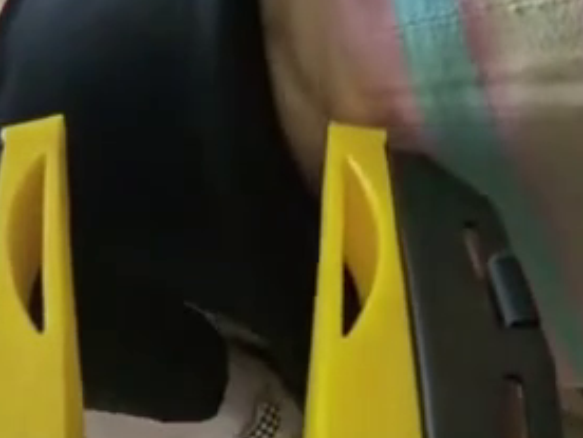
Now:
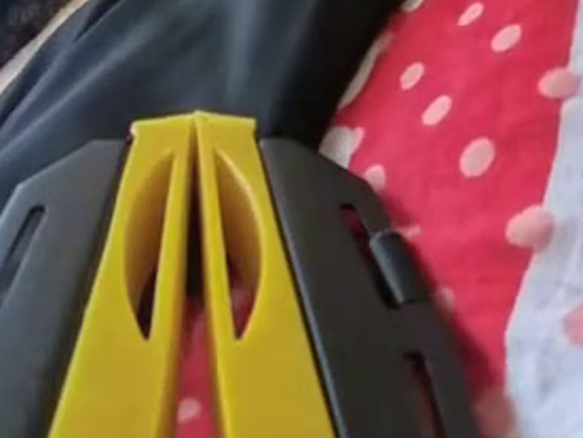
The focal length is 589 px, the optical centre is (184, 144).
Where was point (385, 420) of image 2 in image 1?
on the gripper
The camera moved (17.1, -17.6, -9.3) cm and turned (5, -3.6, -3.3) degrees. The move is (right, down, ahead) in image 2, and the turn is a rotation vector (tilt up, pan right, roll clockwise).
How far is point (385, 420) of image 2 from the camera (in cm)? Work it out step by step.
In image 1: it moves with the camera, so can't triangulate
Depth ≈ 6.5 cm
